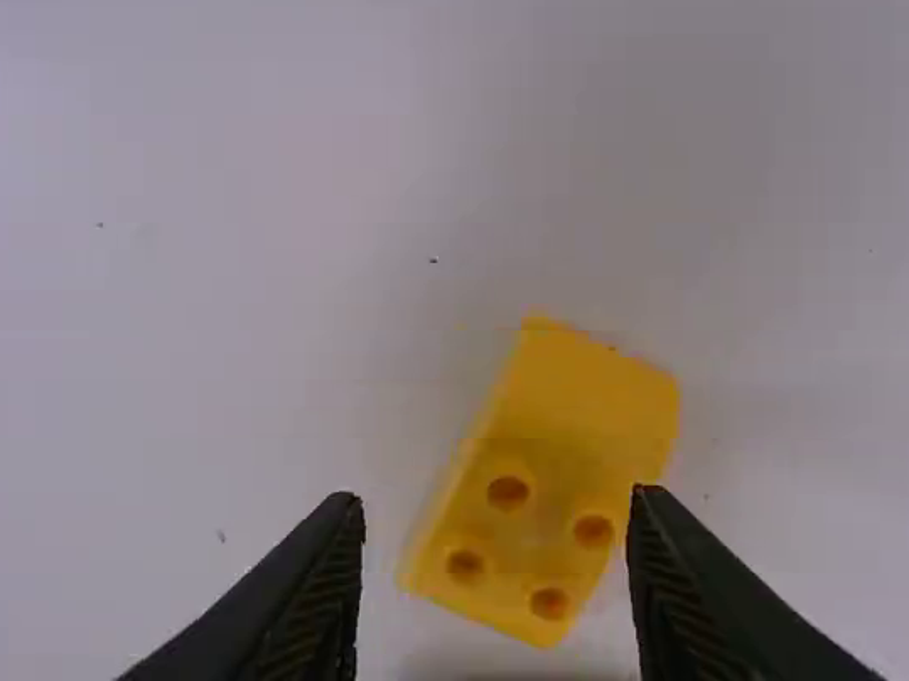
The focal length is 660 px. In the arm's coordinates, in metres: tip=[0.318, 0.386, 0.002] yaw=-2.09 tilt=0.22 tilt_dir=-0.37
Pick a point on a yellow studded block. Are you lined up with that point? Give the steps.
Yellow studded block: pixel (540, 486)
Spot straight below the gripper: (504, 468)
Gap right in the picture ≈ 0.006 m
Gap up in the picture ≈ -0.004 m
Picture right, in the arm's axes = (cos(yaw), sin(yaw)) = (cos(-2.09), sin(-2.09)) = (-0.496, -0.868)
Picture up, in the arm's axes = (-sin(yaw), cos(yaw)) = (0.868, -0.496)
Move = gap right × picture right + gap up × picture up = 0.006 × (-0.496, -0.868) + (-0.004) × (0.868, -0.496) = (-0.006, -0.003) m
Target = tip + move = (0.318, 0.386) + (-0.006, -0.003) = (0.312, 0.383) m
Distance to move = √((-0.006)² + (-0.003)²) = 0.007 m
Lined up (within 0.02 m)? 0.007 < 0.02, so yes
